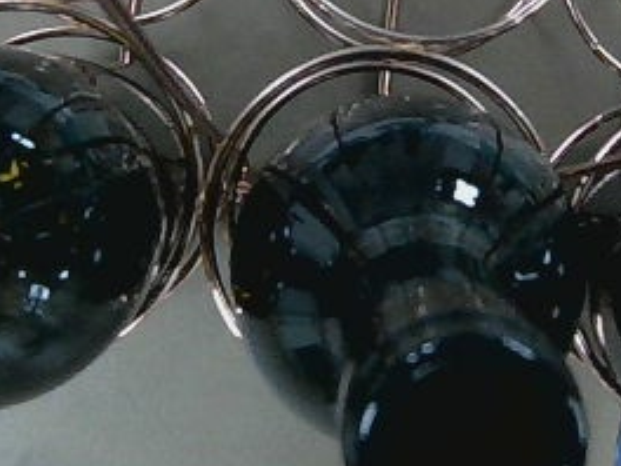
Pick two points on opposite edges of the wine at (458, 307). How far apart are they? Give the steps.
True size ~ 6.3 cm
Opposite edges: (311, 418), (573, 222)
Size in the image = sqrt((573 - 311)**2 + (418 - 222)**2) = 327 px
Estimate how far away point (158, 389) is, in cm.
36.6
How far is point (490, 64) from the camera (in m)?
0.375
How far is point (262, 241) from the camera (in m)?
0.212
